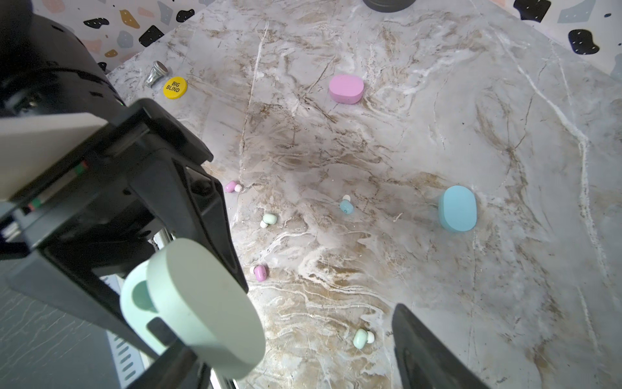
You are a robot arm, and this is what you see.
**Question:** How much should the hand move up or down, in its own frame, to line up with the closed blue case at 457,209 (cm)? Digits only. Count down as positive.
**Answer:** 6

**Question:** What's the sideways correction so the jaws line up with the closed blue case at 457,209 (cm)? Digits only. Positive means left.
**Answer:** -20

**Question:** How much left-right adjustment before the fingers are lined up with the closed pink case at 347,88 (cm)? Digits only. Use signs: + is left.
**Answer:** -7

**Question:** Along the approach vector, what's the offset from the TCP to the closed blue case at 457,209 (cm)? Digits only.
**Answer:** 19

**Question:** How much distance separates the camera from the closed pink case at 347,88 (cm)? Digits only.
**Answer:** 37

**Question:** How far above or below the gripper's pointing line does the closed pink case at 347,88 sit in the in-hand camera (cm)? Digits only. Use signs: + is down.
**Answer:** -7

